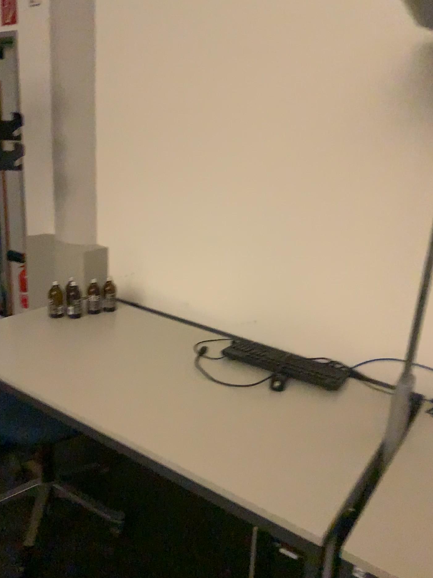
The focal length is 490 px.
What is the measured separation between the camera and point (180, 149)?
2.16 metres

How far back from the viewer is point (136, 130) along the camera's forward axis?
7.46 feet

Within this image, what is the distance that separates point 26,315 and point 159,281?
0.63 meters

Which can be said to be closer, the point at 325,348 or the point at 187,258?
the point at 325,348

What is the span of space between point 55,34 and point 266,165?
1332 millimetres

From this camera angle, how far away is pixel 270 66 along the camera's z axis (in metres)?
1.84

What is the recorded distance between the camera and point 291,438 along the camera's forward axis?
1.40 metres

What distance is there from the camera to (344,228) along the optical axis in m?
1.82

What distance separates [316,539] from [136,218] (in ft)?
5.57

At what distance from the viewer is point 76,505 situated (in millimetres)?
2061

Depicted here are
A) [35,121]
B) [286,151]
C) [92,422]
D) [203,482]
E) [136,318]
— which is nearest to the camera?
[203,482]

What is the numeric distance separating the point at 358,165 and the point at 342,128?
0.47ft

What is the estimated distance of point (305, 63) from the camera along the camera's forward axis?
69.6 inches

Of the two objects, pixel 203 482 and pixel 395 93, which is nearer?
pixel 203 482

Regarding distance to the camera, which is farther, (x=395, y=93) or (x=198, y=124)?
(x=198, y=124)

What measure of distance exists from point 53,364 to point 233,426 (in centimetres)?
72

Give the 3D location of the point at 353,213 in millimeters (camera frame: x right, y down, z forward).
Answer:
(500, -273, 1786)

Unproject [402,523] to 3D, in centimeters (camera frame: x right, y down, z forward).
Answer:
(42, 53, 111)

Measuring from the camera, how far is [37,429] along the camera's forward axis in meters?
1.76

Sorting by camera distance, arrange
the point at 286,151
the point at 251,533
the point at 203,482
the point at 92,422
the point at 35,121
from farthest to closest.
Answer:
the point at 35,121 > the point at 286,151 > the point at 251,533 > the point at 92,422 > the point at 203,482

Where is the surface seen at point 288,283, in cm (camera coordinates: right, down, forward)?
(29, -2, 199)

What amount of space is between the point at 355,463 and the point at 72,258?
1.75m

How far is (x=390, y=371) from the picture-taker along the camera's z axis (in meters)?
1.83
